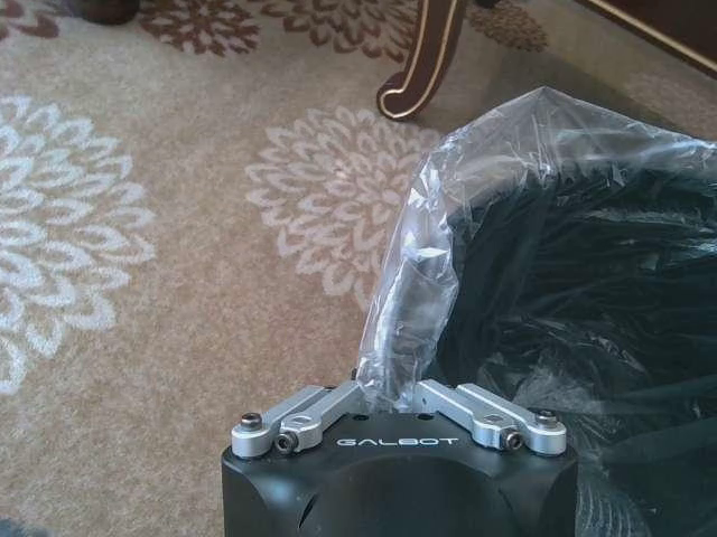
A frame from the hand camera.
The extra depth of the carved table leg @ (431, 56) over the spot at (72, 391) is 11 in.
Looking through the camera, the spot at (160, 383) is about 18 in away.
In camera coordinates, the spot at (74, 20) has a depth of 28 in.
The distance from the camera to the spot at (268, 78) is 31 in.
Measured in 3D, the distance from the carved table leg @ (431, 56) to the spot at (268, 78) is 11 in.
The spot at (38, 121) sits 23 in from the camera.
